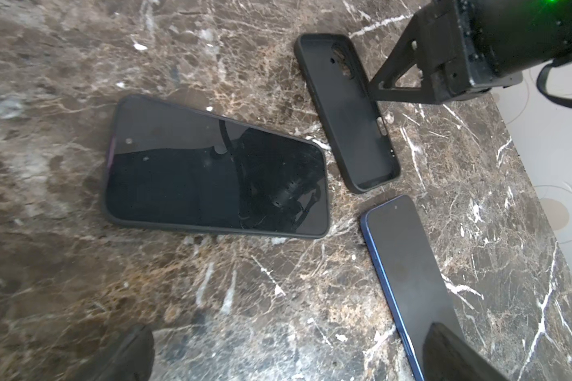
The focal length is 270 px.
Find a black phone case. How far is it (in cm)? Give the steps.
Location: (332, 68)
Endpoints: (318, 33), (377, 186)
Size in the image = sqrt((377 - 318)**2 + (186 - 33)**2) = 164 px
Actual size ~ 15.3 cm
Depth = focal length * actual size / size in the image = 270 * 15.3 / 164 = 25.2 cm
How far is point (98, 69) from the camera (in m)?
0.165
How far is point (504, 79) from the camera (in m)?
0.193
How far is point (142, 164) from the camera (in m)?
0.155
